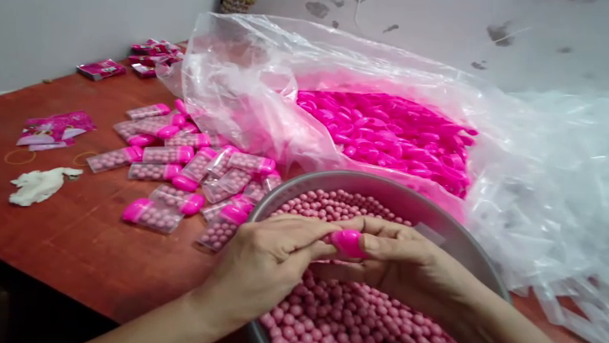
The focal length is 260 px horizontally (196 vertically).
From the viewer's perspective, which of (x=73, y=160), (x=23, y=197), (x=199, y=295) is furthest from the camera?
(x=73, y=160)

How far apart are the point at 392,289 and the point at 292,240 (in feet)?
0.389

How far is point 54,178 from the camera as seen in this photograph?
0.327 m

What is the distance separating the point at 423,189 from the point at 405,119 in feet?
0.655

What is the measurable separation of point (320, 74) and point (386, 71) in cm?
15.2

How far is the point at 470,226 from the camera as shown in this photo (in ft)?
1.420

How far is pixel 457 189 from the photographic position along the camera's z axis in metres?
0.505

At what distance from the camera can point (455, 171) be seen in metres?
0.483

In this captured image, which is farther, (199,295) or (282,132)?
(282,132)

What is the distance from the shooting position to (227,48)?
0.476 metres

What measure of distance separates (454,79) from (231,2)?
25.25 inches

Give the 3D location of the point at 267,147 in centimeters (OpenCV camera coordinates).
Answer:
(-6.0, -5.2, 41.6)

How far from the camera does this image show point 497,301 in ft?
0.775

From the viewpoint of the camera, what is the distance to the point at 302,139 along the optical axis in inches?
16.03

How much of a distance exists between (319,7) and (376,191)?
724mm

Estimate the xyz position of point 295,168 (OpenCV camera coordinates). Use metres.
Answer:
(-0.015, -0.009, 0.437)

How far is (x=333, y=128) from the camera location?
1.481ft

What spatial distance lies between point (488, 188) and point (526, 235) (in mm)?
94

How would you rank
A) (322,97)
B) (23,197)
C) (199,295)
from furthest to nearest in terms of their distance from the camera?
(322,97) → (23,197) → (199,295)

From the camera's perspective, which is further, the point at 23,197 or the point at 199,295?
the point at 23,197

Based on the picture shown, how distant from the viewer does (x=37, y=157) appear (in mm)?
343

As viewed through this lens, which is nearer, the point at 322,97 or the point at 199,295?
the point at 199,295

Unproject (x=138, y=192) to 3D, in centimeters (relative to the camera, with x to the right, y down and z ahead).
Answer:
(-23.9, 3.9, 36.8)
